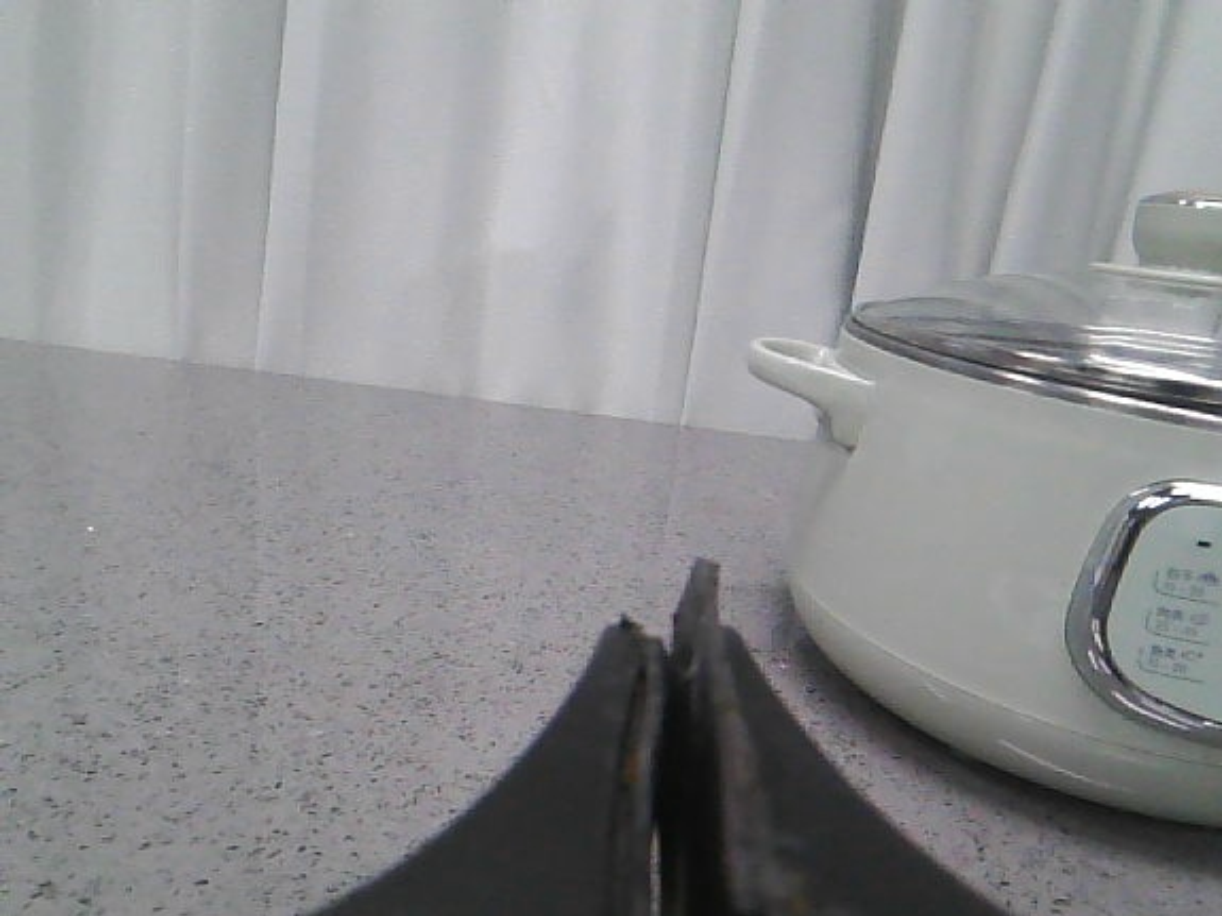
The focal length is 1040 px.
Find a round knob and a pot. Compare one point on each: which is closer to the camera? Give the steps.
Round knob: pixel (1201, 230), depth ≈ 36.5 cm
Pot: pixel (1065, 577), depth ≈ 30.3 cm
Compare the depths: 30.3 < 36.5
Closer to the camera: pot
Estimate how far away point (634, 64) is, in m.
0.722
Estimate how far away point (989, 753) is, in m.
0.330
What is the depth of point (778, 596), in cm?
47.7
